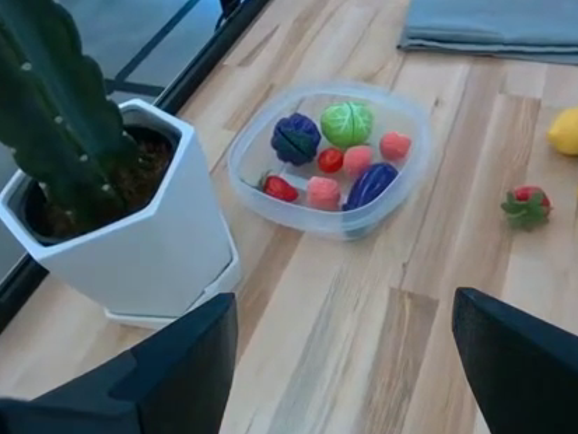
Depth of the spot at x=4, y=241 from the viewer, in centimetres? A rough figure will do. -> 172 cm from the camera.
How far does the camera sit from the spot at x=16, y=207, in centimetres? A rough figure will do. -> I'd estimate 31 cm.
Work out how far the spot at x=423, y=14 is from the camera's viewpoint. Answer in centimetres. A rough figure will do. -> The depth is 57 cm.
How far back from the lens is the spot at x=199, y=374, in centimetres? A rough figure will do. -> Around 8 cm.
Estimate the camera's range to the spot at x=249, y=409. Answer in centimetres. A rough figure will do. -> Approximately 33 cm.
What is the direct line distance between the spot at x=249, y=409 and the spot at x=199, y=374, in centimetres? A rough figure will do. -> Looks like 28 cm.
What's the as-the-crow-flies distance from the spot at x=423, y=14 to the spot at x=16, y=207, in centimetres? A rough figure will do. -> Just about 50 cm.
